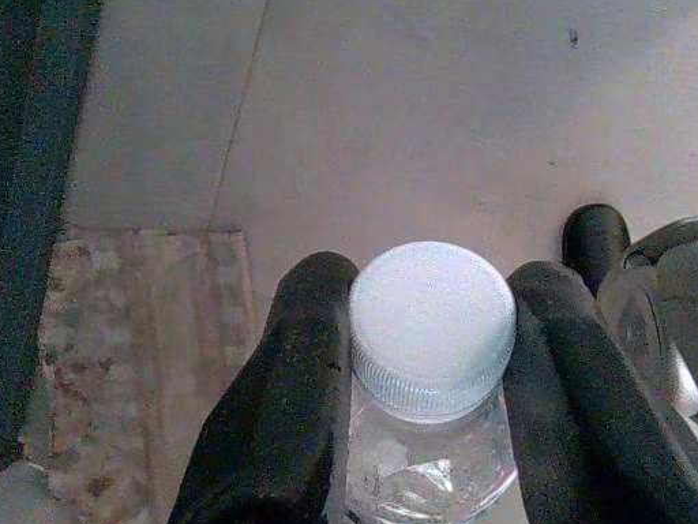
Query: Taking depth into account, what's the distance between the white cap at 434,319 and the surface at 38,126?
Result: around 69.0 centimeters
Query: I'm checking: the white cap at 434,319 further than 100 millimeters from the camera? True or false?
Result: false
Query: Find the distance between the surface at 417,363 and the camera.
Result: around 8.0 centimeters
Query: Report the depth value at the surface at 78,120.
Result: around 67.9 centimeters
